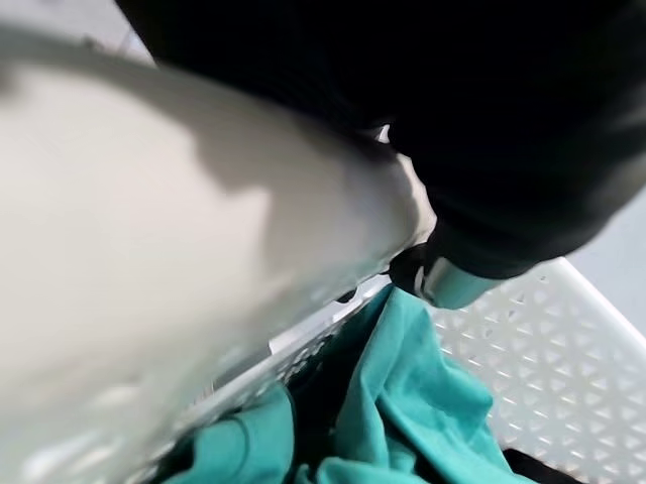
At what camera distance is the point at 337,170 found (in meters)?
0.072

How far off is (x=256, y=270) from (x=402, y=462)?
0.350 feet

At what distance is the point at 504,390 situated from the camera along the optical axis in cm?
20.0

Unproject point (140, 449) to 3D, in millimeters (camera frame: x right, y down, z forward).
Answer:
(-40, 40, 68)

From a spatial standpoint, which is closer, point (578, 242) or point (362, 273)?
point (578, 242)

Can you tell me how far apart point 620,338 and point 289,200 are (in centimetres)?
20.9

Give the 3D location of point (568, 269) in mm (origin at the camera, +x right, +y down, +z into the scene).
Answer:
(134, 4, 178)

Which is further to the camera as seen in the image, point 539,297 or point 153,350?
point 539,297

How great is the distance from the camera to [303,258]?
7.1 centimetres

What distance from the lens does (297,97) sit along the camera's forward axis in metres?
0.063

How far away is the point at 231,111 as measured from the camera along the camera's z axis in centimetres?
5.6

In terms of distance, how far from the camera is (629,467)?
176 millimetres

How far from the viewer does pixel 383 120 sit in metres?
0.062

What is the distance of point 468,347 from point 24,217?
0.721 ft

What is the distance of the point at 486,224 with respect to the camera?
0.064 m

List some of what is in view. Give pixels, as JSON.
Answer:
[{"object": "teal cloth", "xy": [403, 404]}]

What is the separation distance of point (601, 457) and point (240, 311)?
0.769 ft

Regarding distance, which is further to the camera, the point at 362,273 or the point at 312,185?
the point at 362,273
